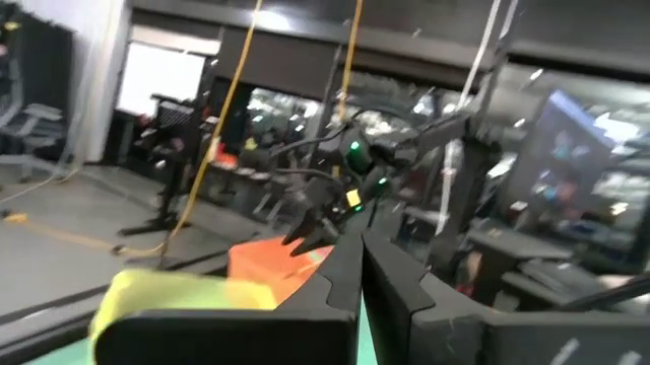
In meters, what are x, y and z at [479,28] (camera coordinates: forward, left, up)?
(2.819, -1.313, 1.360)

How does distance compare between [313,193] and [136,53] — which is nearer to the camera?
[313,193]

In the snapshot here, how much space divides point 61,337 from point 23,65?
3931mm

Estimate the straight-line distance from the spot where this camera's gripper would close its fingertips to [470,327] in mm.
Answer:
70

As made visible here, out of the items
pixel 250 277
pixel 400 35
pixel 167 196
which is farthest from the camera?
pixel 400 35

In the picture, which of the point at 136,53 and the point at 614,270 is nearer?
the point at 614,270

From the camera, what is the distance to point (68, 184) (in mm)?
3356

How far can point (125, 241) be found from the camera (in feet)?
8.165

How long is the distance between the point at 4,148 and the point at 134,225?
1.696 metres

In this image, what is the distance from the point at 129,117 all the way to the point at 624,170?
5.322 metres

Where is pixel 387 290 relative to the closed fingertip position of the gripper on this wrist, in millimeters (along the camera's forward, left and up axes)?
(-37, -3, -4)

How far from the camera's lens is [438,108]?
322.6 cm

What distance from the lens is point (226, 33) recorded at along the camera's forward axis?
368.1 cm

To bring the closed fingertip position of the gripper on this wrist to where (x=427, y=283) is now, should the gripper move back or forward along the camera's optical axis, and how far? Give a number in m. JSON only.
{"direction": "back", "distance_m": 0.041}

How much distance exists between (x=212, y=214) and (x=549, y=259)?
131.94 inches

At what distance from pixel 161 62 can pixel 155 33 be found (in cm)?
47.3

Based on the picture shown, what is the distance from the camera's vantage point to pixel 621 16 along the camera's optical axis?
8.423 ft

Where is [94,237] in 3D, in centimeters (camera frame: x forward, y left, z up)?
(240.5, 172.1, -38.3)

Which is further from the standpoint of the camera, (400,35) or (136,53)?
(136,53)

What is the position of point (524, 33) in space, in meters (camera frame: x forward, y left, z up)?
(2.830, -1.709, 1.324)

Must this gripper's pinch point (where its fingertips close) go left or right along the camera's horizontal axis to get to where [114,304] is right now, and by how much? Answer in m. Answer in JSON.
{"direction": "left", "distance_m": 0.236}

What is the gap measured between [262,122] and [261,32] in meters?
0.987

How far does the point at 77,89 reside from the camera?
3.734 metres

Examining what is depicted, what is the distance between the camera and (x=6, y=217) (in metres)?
2.319

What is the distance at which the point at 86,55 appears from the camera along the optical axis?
12.240 ft

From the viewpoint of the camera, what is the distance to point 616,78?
2727 millimetres

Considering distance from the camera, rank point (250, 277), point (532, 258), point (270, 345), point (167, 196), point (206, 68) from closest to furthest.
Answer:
point (270, 345), point (250, 277), point (532, 258), point (167, 196), point (206, 68)
